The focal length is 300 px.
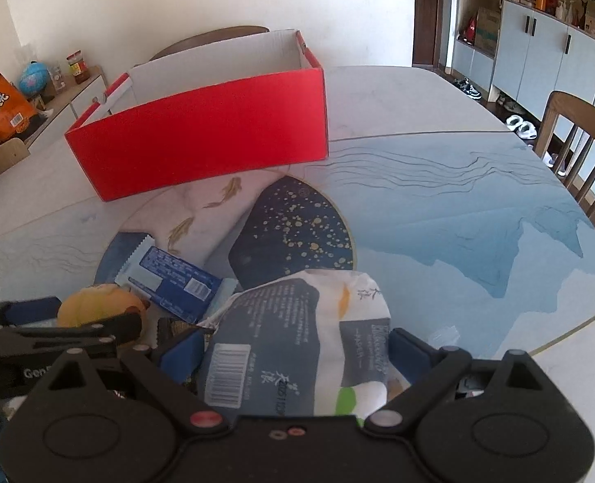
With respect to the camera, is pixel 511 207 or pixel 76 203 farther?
pixel 76 203

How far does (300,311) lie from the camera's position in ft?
0.471

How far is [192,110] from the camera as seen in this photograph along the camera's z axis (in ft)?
0.832

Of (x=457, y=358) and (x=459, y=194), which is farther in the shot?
(x=459, y=194)

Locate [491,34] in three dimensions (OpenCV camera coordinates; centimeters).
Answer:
(154.1, -169.7, 163.3)

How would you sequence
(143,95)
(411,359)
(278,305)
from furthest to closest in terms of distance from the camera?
1. (143,95)
2. (278,305)
3. (411,359)

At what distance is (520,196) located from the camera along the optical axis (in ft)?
0.878

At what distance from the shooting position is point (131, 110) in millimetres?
239

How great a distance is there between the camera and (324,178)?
302 millimetres

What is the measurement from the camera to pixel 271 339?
12.9cm

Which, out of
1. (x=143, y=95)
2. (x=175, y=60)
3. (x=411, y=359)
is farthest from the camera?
(x=143, y=95)

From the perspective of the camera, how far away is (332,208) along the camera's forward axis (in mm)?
274

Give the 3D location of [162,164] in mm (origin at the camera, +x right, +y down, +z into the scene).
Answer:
(-145, -85, 299)

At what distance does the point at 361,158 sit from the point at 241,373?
0.268 meters

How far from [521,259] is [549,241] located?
5.4cm

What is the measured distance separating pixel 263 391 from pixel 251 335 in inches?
1.06

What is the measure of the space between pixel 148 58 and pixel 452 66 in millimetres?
2701

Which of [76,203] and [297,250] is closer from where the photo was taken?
[297,250]

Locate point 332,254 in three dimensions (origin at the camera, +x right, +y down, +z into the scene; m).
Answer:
(0.028, 0.010, 0.240)

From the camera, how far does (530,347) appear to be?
168 mm

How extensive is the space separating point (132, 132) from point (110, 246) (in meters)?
0.119

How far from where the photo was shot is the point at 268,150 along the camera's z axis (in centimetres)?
30.3

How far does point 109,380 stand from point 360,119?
395 millimetres
